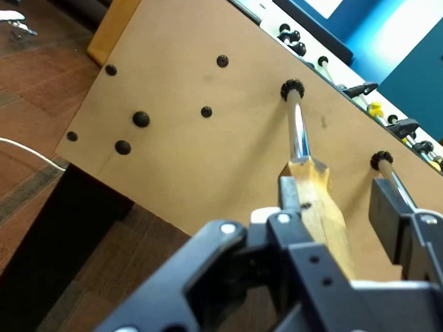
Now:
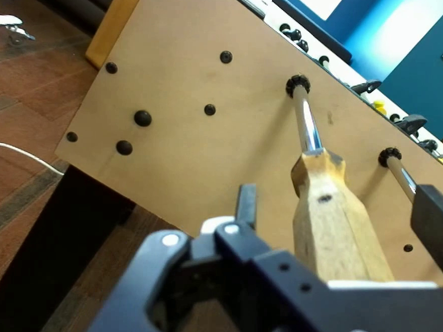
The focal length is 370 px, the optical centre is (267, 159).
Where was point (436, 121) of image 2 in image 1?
[436, 121]
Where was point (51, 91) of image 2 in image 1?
[53, 87]
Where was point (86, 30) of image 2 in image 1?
[88, 26]
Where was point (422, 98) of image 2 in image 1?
[422, 99]
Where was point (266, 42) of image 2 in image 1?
[262, 47]
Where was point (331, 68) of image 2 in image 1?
[329, 69]
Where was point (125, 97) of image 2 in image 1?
[124, 98]
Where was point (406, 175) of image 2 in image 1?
[396, 178]
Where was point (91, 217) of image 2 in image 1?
[91, 214]
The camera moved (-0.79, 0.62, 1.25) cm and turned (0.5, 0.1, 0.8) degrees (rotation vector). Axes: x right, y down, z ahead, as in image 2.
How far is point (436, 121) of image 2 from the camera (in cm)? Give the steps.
Match in image 1: (436, 121)
Lens distortion: small
With the camera's turn undone = (436, 121) rotated by (-0.5, -0.1, -0.8) degrees = (435, 122)
Shift in x = 435 - 436 = -1 px, too small to triangulate
Depth ≈ 229.0 cm
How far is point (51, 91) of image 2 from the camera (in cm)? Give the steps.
Match in image 1: (53, 87)
Lens distortion: small
With the camera's turn undone = (53, 87) rotated by (-0.5, -0.1, -0.8) degrees = (52, 93)
Shift in y = 93 - 91 = 2 px, too small to triangulate
Depth ≈ 166.7 cm
